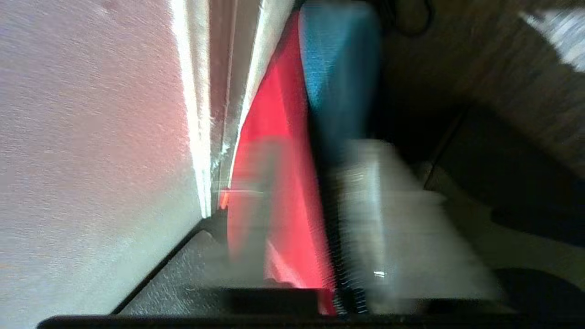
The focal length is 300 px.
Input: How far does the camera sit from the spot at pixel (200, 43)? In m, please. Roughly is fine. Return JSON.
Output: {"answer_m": 0.22}
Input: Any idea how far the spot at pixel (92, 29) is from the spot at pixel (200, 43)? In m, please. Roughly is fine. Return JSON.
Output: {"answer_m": 0.08}
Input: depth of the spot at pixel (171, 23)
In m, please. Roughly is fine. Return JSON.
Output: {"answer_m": 0.19}
